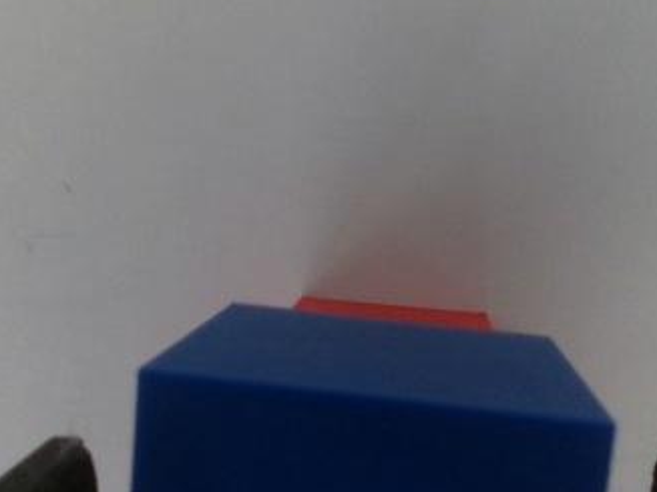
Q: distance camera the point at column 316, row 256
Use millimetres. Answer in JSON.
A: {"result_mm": 229}
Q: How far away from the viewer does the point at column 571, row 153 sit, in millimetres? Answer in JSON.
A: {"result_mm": 226}
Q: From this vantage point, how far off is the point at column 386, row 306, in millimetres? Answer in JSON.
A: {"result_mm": 229}
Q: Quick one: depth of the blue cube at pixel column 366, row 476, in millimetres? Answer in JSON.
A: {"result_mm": 138}
